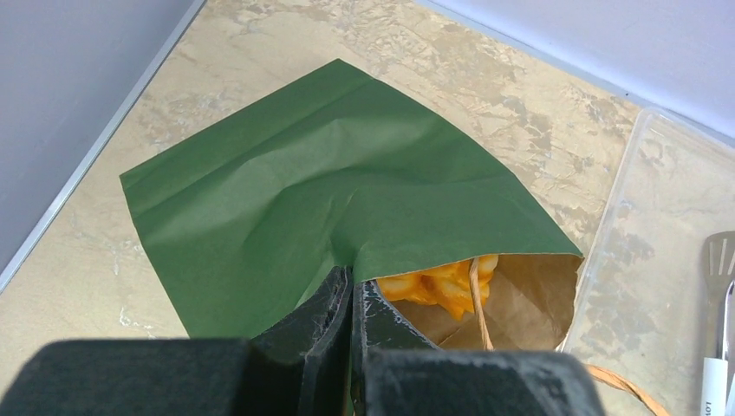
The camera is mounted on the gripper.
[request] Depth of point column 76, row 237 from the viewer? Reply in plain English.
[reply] 35.7 centimetres from the camera.
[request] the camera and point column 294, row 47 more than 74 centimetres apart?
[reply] no
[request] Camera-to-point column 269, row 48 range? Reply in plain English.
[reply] Point column 269, row 48 sits about 43.2 centimetres away.
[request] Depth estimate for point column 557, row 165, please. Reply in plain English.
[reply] The camera is 44.2 centimetres from point column 557, row 165.
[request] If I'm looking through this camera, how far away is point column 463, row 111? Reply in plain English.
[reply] That's 44.3 centimetres.
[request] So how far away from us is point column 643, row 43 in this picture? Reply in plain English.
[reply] Around 43.1 centimetres.
